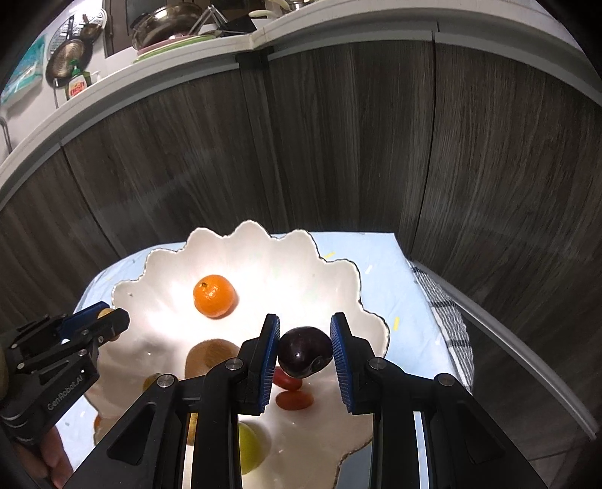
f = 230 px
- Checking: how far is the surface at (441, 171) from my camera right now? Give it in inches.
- 9 in or so.
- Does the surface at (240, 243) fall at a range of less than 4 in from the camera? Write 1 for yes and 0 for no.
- 0
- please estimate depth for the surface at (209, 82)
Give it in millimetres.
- Around 331 mm.
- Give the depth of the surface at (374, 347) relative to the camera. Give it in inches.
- It's roughly 6 in from the lens.
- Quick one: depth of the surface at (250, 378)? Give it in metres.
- That's 0.07 m.
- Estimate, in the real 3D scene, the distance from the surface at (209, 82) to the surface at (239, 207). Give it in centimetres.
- 31 cm or so.
